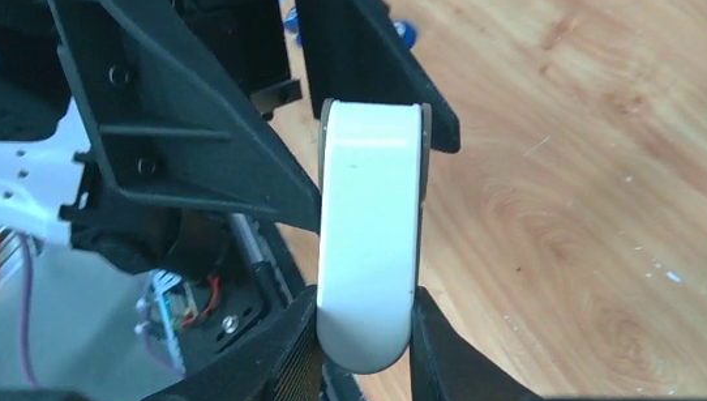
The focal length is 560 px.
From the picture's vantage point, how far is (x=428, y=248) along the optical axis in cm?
42.2

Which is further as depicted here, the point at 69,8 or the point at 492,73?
the point at 492,73

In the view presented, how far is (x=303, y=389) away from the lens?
0.103 meters

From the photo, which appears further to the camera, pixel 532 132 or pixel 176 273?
pixel 176 273

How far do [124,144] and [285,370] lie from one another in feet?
0.395

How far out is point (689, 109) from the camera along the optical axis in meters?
0.348

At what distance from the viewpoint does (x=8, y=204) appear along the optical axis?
0.414 meters

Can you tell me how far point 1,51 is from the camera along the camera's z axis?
263 millimetres

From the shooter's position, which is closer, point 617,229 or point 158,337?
point 617,229

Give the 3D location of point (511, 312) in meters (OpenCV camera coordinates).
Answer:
(0.106, 0.075, 0.364)

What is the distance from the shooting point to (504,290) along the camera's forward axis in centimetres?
37.3

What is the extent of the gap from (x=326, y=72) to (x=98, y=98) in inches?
3.23

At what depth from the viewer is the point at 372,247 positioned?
129 mm

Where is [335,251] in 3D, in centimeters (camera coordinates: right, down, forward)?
(-0.4, 1.2, 12.9)

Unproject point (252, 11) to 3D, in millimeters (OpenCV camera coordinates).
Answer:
(-38, -71, 218)

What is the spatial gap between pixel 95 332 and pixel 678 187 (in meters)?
0.584

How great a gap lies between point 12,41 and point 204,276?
0.962ft

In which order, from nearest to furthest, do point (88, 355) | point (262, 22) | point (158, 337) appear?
point (262, 22), point (158, 337), point (88, 355)

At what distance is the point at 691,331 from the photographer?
0.979ft

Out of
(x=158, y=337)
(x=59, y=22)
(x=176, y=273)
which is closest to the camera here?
(x=59, y=22)

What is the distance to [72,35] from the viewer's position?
6.56 inches

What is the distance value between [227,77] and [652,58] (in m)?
0.331

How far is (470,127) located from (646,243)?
165 mm
